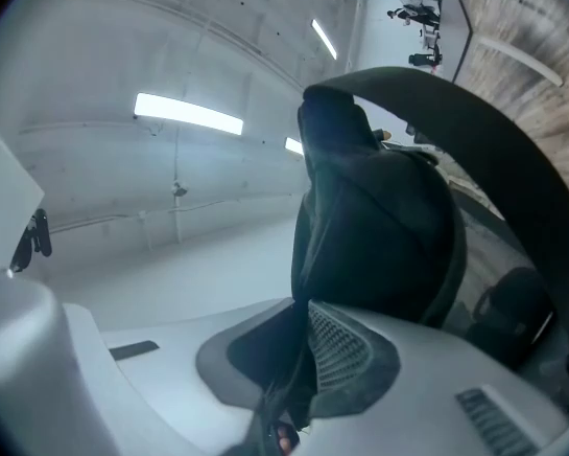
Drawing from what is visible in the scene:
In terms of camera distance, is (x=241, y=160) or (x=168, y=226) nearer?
(x=168, y=226)

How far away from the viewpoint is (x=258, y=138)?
2.549m

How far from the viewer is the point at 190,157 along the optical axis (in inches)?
71.83

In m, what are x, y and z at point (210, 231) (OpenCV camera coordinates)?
(-1.136, 0.059, 2.331)

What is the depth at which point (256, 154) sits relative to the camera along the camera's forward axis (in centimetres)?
263.3

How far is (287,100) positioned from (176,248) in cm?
328.6

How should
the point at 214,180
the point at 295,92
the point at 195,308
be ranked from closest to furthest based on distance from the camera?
the point at 195,308, the point at 214,180, the point at 295,92

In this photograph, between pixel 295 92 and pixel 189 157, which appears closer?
pixel 189 157

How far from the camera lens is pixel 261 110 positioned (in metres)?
2.394

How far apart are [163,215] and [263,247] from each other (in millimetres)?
1345

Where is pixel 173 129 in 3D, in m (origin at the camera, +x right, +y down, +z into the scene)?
(-1.364, -1.167, 1.527)

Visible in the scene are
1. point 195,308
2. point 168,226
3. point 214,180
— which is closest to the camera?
point 195,308

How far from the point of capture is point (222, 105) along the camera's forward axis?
6.211 ft

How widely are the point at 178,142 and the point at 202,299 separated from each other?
1.797 metres

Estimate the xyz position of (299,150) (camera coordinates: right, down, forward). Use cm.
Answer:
(24.5, -140.1, 264.7)

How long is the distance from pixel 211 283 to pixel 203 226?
111.2 cm

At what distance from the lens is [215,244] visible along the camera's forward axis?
205.4cm

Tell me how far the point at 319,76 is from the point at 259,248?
14.623ft

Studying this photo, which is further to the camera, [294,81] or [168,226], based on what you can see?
[294,81]

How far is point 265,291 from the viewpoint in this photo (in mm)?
1402

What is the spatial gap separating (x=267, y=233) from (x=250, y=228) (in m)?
0.340

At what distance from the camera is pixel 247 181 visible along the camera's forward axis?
2686 mm

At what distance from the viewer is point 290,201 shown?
360.8 cm
